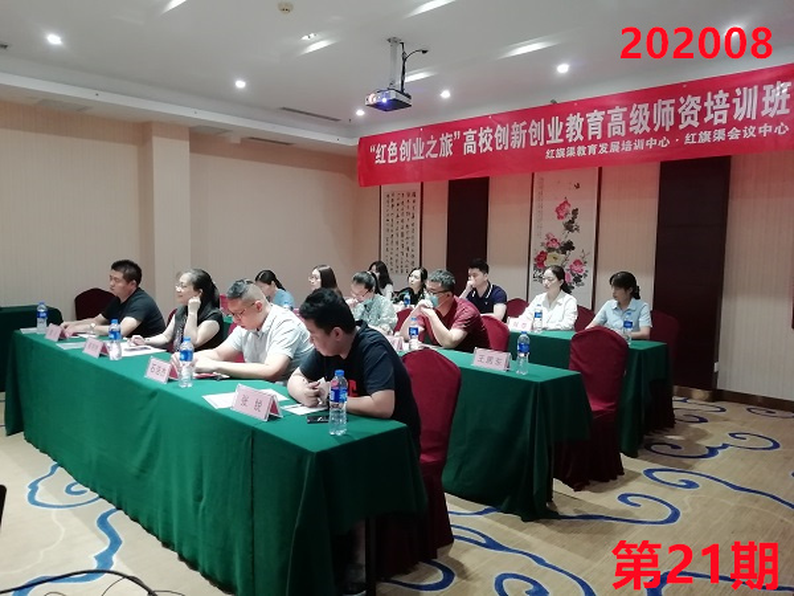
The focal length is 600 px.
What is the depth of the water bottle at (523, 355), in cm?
330.5
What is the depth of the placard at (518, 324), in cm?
504.0
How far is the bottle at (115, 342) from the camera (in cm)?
354.1
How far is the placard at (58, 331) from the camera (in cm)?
417.8
